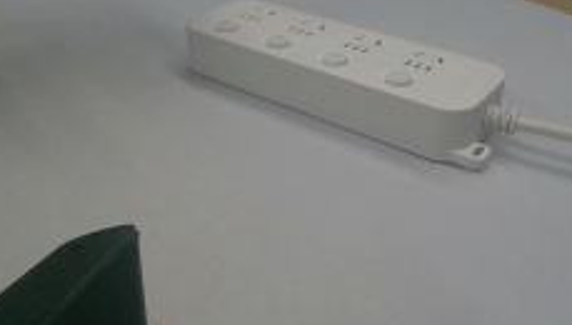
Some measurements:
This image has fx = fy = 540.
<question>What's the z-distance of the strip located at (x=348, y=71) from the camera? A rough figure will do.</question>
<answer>About 0.31 m.</answer>
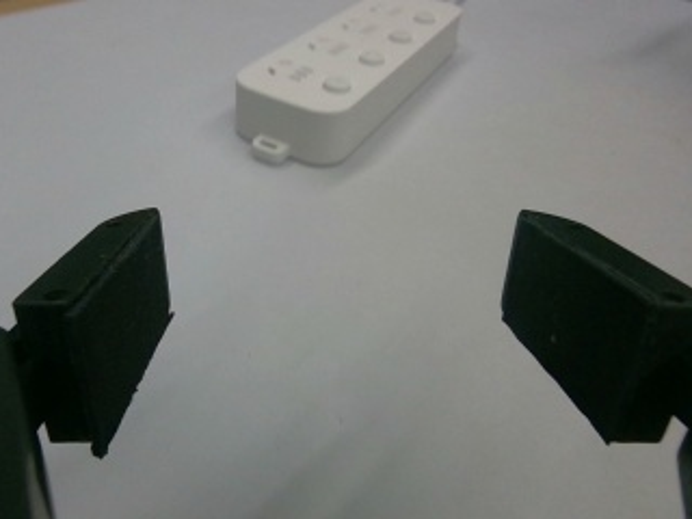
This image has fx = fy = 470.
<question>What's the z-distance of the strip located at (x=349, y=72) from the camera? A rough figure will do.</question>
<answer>About 0.27 m.</answer>
